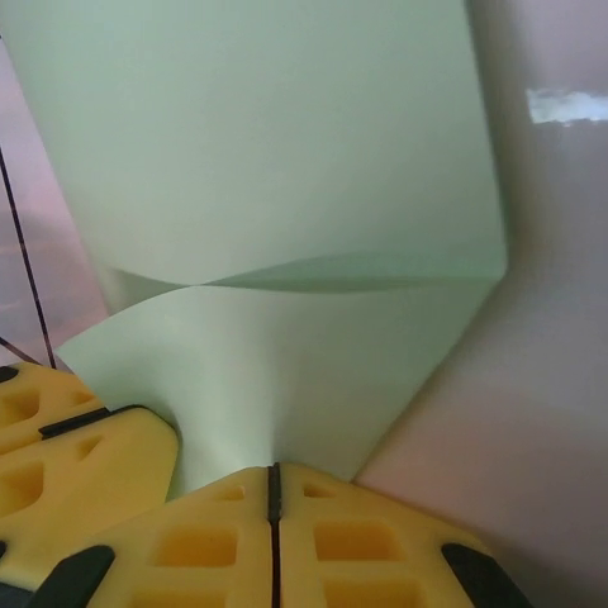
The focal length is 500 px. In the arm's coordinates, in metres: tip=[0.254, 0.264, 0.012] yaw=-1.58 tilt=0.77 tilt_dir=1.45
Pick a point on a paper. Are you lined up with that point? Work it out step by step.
Paper: pixel (272, 165)
Where the gripper would land, going straight down: (286, 486)
Gap right in the picture ≈ -0.001 m
Gap up in the picture ≈ 0.059 m
Picture right, in the arm's axes = (cos(yaw), sin(yaw)) = (cos(-1.58), sin(-1.58)) = (-0.009, -1.000)
Picture up, in the arm's axes = (-sin(yaw), cos(yaw)) = (1.000, -0.009)
Move = gap right · picture right + gap up · picture up = -0.001 · (-0.009, -1.000) + 0.059 · (1.000, -0.009) = (0.059, 0.000) m
New position = tip + move = (0.254, 0.264) + (0.059, 0.000) = (0.313, 0.264) m
Distance to move = √(0.059² + 0.000²) = 0.059 m
Lined up (within 0.02 m)? 0.059 ≥ 0.02, so no
